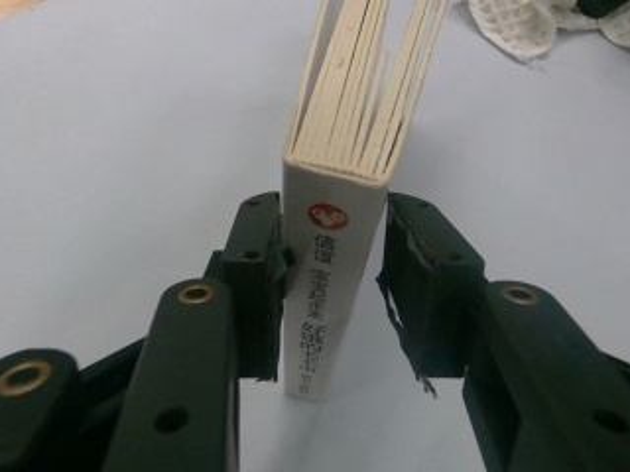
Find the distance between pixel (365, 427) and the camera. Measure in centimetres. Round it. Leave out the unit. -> 16
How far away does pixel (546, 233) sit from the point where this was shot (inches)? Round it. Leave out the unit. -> 9
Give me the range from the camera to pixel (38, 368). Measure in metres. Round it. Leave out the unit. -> 0.06
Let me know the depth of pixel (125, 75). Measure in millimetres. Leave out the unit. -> 272
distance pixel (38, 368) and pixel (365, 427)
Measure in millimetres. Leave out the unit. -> 129
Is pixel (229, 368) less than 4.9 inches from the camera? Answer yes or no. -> Yes.
